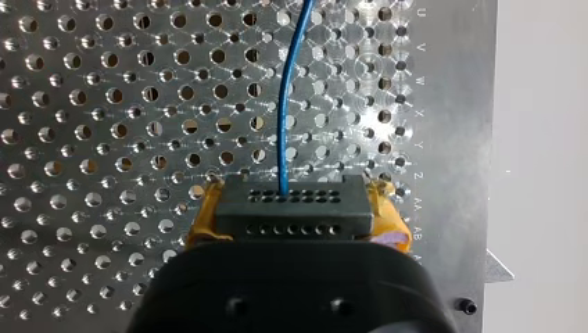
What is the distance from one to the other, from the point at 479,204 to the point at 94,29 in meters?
0.27

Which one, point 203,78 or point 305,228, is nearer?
point 305,228

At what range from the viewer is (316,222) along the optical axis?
0.365ft

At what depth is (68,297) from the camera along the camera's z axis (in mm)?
276

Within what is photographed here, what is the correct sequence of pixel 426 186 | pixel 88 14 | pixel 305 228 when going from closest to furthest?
pixel 305 228 → pixel 88 14 → pixel 426 186

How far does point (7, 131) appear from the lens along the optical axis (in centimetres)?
24.3

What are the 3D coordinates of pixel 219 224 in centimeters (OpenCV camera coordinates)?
(-2.0, 1.2, 11.2)

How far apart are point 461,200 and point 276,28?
0.560 feet

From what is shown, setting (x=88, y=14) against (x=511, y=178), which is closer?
(x=88, y=14)

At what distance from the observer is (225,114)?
0.26 metres

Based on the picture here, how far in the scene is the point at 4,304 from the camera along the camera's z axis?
27.4 centimetres

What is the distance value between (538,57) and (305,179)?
7.18 inches

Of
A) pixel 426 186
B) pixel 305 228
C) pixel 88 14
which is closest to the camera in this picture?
pixel 305 228

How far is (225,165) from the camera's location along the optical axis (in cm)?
26.9

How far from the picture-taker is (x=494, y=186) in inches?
12.10

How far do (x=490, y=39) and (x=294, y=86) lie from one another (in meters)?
0.13

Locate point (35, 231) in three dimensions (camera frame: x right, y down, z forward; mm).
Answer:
(-163, 33, 263)

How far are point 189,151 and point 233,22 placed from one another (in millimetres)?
83

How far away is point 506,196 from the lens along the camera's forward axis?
0.31m

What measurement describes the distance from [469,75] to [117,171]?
0.766 feet

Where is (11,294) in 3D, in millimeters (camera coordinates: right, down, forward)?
(-186, 76, 273)

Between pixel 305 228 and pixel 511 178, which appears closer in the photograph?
pixel 305 228

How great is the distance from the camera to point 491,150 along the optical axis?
289 millimetres
